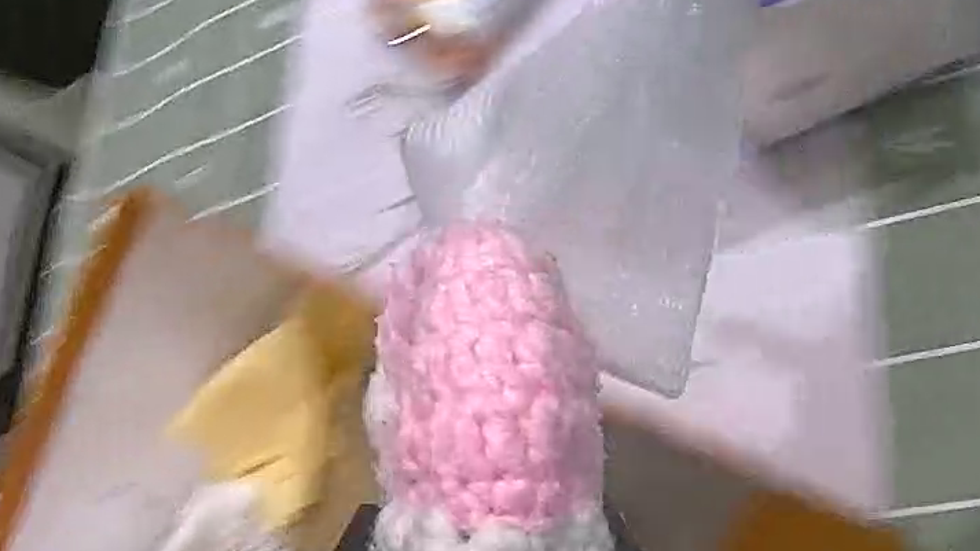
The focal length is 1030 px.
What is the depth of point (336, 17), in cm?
48.9
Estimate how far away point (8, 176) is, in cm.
200.5
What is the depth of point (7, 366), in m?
1.943
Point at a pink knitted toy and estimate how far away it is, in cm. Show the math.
Position in the image: (481, 401)
Edge pixels: (379, 513), (606, 524)
Size in pixels = √((606 − 379)² + (524 − 513)²) = 227 px
Actual size ≈ 2.6 cm
Depth = focal length × actual size ÷ size in pixels = 1030 × 2.6 ÷ 227 = 11.8 cm
